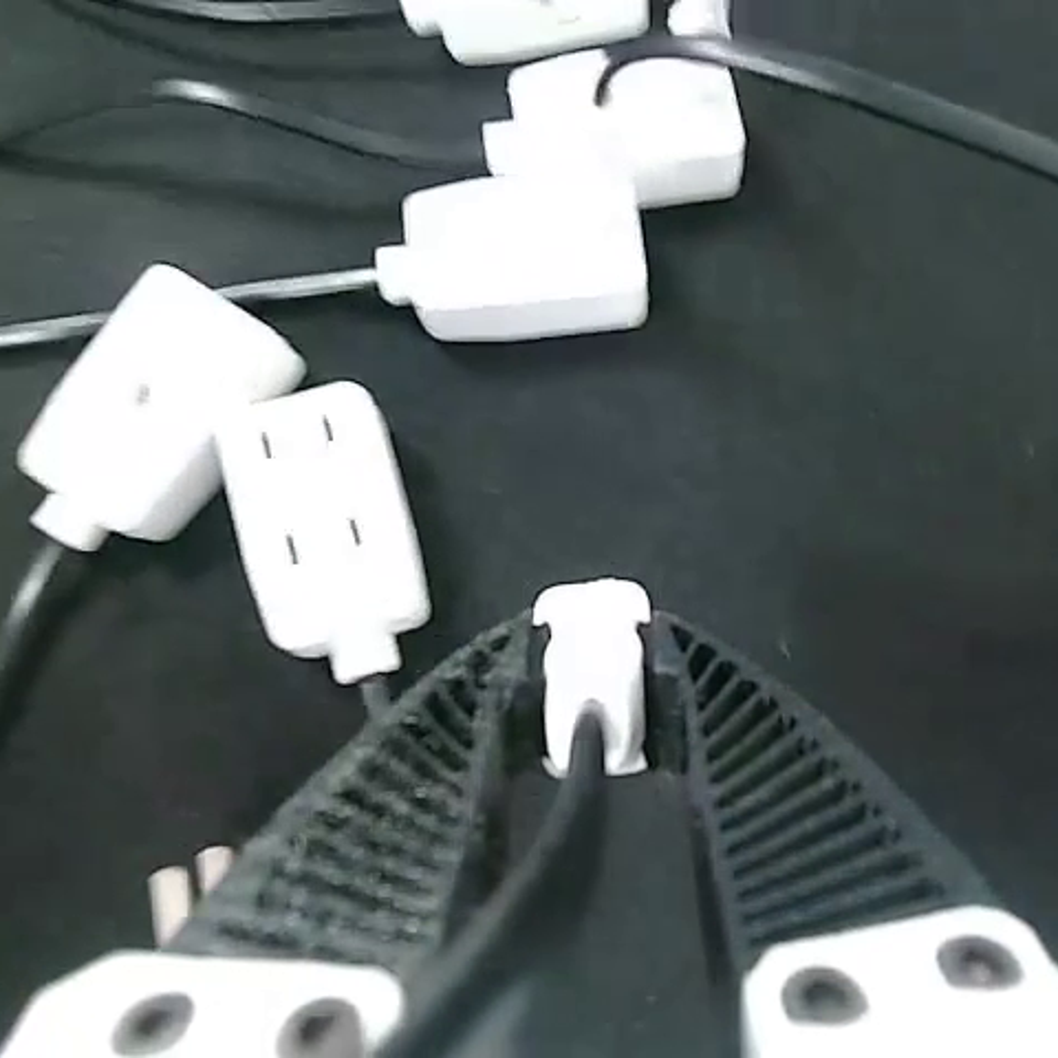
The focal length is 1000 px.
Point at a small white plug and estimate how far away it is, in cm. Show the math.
Position in the image: (331, 552)
Opposite edges: (288, 397), (365, 678)
Apparent size = √((365 − 288)² + (678 − 397)²) = 291 px
Real size ≈ 5.6 cm
Depth = focal length × real size ÷ apparent size = 1000 × 5.6 ÷ 291 = 19.2 cm
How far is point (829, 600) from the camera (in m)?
0.20
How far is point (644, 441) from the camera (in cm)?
21.3
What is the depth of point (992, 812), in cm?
19.2
